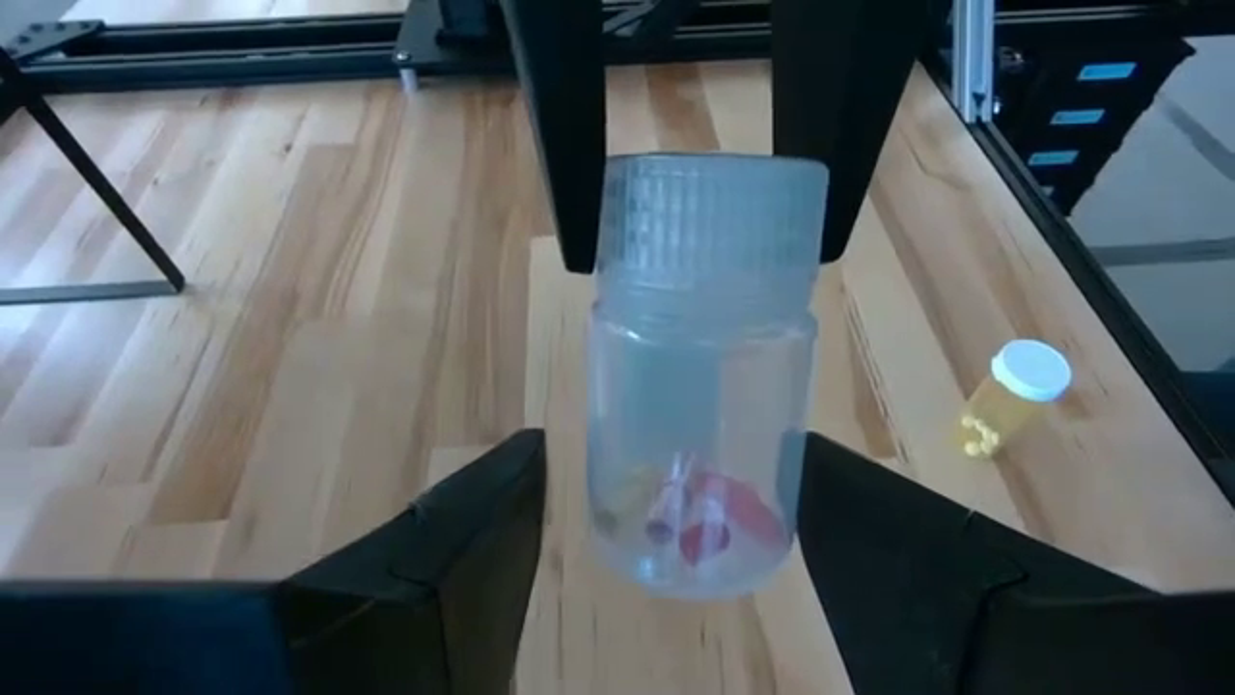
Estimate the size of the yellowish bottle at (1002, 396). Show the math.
True span: about 5.9 cm
Opposite edges: (957, 435), (1056, 351)
Apparent span = sqrt((1056 - 957)^2 + (435 - 351)^2) = 130 px
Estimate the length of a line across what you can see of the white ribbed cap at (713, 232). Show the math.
True span: about 1.6 cm
Opposite edges: (713, 155), (713, 278)
Apparent span = 278 - 155 = 123 px
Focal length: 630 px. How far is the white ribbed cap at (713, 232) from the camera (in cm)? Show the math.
Depth = focal length * true span / apparent span = 630 * 1.6 / 123 = 8.2 cm
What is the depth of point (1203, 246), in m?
1.607
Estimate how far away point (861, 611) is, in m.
0.082
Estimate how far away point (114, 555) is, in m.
0.270
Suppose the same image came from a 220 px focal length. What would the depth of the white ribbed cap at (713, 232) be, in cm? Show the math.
Depth = focal length * true span / apparent span = 220 * 1.6 / 123 = 2.9 cm
